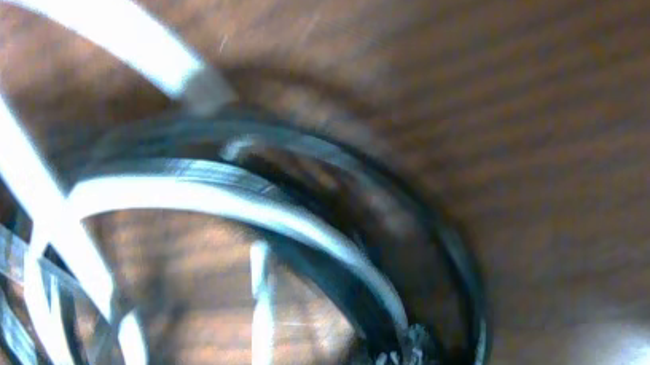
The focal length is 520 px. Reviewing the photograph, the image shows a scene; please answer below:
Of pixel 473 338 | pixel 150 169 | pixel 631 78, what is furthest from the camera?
pixel 150 169

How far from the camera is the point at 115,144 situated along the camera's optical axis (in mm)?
110

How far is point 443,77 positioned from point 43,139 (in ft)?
0.297

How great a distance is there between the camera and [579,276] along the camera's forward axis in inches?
2.95

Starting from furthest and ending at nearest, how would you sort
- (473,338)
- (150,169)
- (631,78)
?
(150,169)
(473,338)
(631,78)

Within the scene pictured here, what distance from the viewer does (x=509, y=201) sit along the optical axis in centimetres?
7.6

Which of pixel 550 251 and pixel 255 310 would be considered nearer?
pixel 550 251

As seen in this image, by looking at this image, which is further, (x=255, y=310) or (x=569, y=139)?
(x=255, y=310)

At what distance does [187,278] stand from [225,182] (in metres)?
0.027

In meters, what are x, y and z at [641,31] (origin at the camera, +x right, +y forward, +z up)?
(0.040, 0.061, 0.019)

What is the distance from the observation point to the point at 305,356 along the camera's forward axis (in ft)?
0.338

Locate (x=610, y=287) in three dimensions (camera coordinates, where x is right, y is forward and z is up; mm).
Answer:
(43, 73, -16)

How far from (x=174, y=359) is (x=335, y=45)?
0.083m

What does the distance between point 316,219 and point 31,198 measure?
7.7 cm

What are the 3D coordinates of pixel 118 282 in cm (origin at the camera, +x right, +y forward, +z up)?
(-4.6, 12.3, -2.3)

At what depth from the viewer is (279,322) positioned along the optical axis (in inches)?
4.07

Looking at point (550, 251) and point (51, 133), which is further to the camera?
point (51, 133)

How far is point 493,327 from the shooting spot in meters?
0.085

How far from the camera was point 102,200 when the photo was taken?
11.6cm

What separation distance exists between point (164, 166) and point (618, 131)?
3.15 inches

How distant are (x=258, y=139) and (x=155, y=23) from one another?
28mm

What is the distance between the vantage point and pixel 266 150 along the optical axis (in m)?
0.092

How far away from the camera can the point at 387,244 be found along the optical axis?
0.087 metres
